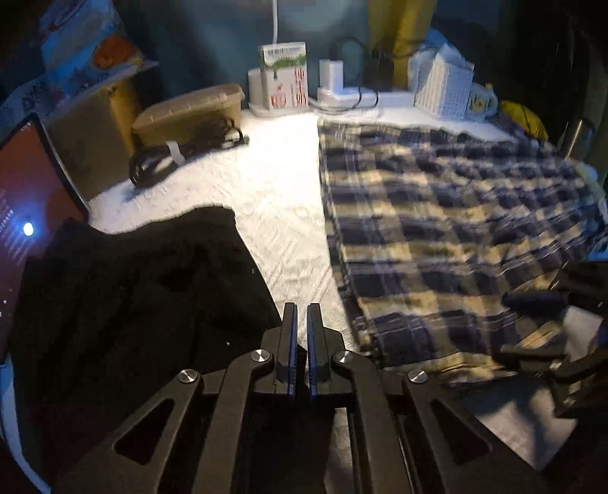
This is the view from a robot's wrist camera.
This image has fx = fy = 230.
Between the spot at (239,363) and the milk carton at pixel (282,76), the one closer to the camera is the spot at (239,363).
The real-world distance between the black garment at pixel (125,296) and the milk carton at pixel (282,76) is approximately 13 in.
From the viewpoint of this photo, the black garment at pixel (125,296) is 5 in away.
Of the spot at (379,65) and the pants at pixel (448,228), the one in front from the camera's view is the pants at pixel (448,228).
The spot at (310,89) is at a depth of 14 in.
